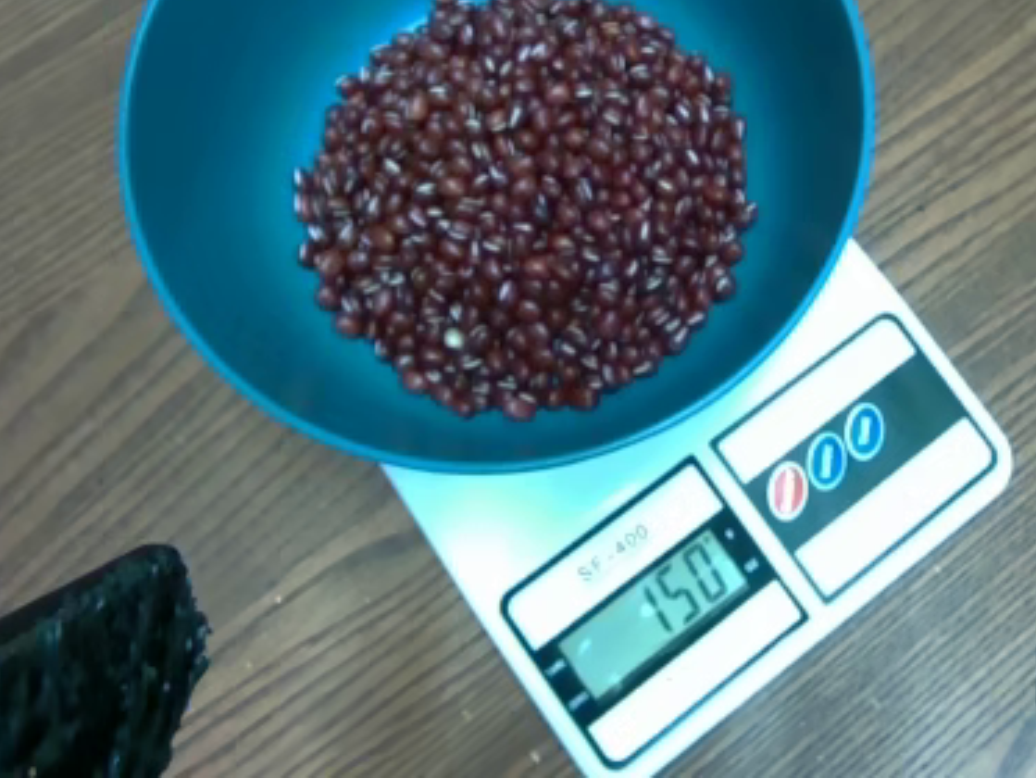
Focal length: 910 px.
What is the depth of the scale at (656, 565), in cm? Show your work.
True size ≈ 15.4 cm
Edge pixels: (492, 640), (935, 344)
Size in the image = sqrt((935 - 492)^2 + (640 - 344)^2) = 533 px
Depth = focal length * true size / size in the image = 910 * 15.4 / 533 = 26.3 cm
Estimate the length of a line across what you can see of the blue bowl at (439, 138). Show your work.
True size ≈ 16.6 cm
Edge pixels: (125, 201), (866, 53)
Size in the image = sqrt((866 - 125)^2 + (201 - 53)^2) = 756 px
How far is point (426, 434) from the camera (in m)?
0.212
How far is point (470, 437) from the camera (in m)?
0.224
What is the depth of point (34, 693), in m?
0.071
